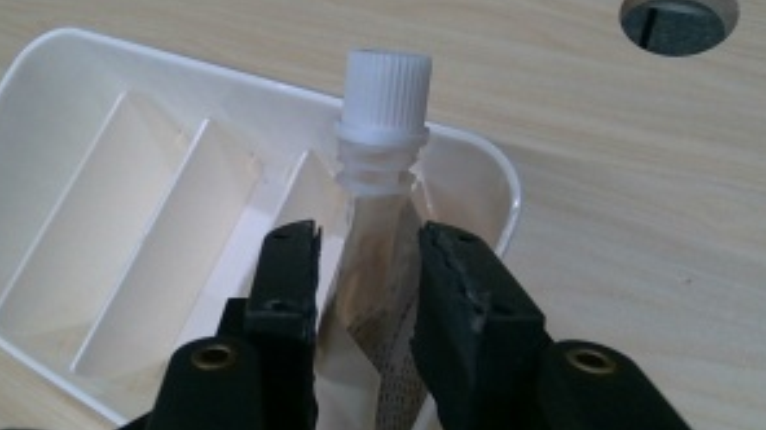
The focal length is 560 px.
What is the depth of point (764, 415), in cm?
20.5
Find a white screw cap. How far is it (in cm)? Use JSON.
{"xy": [386, 81], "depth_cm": 8.8}
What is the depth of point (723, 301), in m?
0.221
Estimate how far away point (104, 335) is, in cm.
23.8
